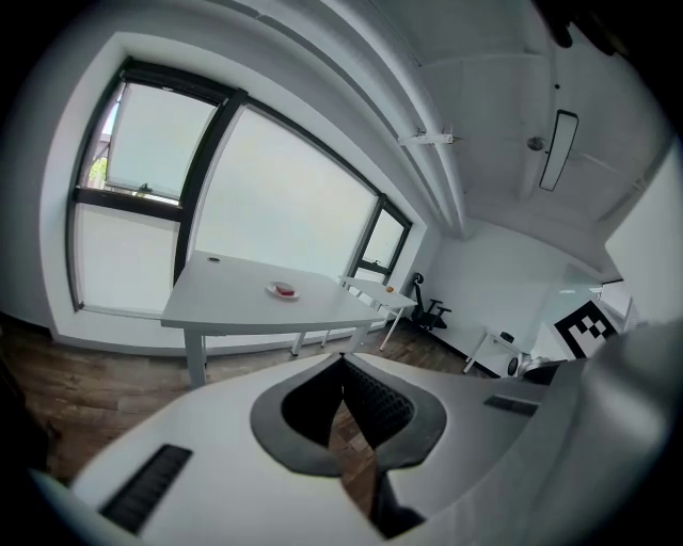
What distance separates the point at (x=365, y=150) from the camera? Report lengths in feet.
3.3
Please report the distance between the lens and the point at (x=243, y=342). Report lengths in feet.
3.4
Tell me how far into the scene the point at (x=471, y=198) sits, measured from the camera. Report lengths in feet.
7.8
whats closer to the camera the point at (x=307, y=138) or the point at (x=393, y=192)
point at (x=307, y=138)
